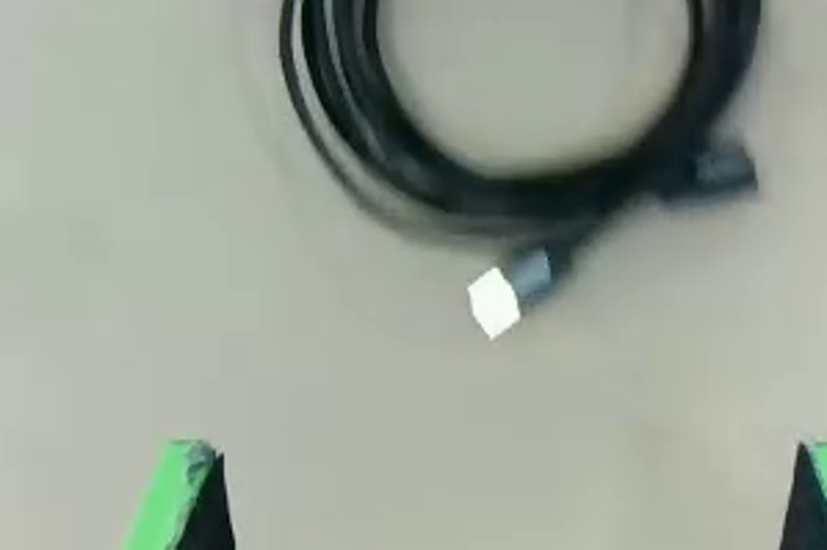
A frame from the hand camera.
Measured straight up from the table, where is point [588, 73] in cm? Approximately 0 centimetres
